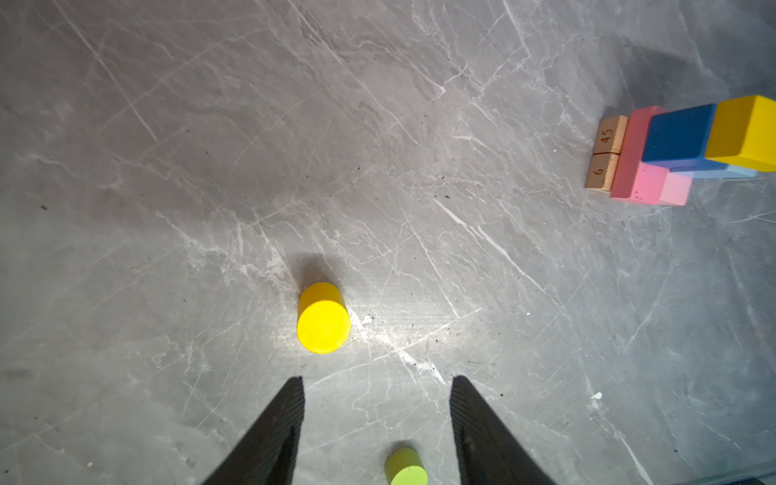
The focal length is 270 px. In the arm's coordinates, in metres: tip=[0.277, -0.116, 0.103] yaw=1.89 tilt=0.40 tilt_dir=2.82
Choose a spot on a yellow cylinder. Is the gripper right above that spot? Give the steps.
Yellow cylinder: at (324, 319)
Spot straight below the gripper: (348, 317)
Gap right in the image ≈ -0.013 m
Gap up in the image ≈ 0.000 m
Image right, in the arm's axes = (cos(yaw), sin(yaw)) = (cos(1.89), sin(1.89)) = (-0.314, 0.949)
Image up, in the arm's axes = (-sin(yaw), cos(yaw)) = (-0.949, -0.314)
Move = gap right × image right + gap up × image up = -0.013 × (-0.314, 0.949) + 0.000 × (-0.949, -0.314) = (0.004, -0.012) m
Goal = tip + move = (0.277, -0.116) + (0.004, -0.012) = (0.281, -0.128) m
Length of the move = √(0.004² + (-0.012)²) = 0.013 m
Lined up (within 0.02 m)? 0.013 < 0.02, so yes
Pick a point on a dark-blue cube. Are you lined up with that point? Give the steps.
Dark-blue cube: at (677, 135)
Spot straight below the gripper: (348, 317)
Gap right in the image ≈ 0.208 m
Gap up in the image ≈ 0.099 m
Image right, in the arm's axes = (cos(yaw), sin(yaw)) = (cos(1.89), sin(1.89)) = (-0.314, 0.949)
Image up, in the arm's axes = (-sin(yaw), cos(yaw)) = (-0.949, -0.314)
Move = gap right × image right + gap up × image up = 0.208 × (-0.314, 0.949) + 0.099 × (-0.949, -0.314) = (-0.159, 0.166) m
Goal = tip + move = (0.277, -0.116) + (-0.159, 0.166) = (0.118, 0.050) m
Length of the move = √((-0.159)² + 0.166²) = 0.230 m
Lined up (within 0.02 m)? 0.230 ≥ 0.02, so no
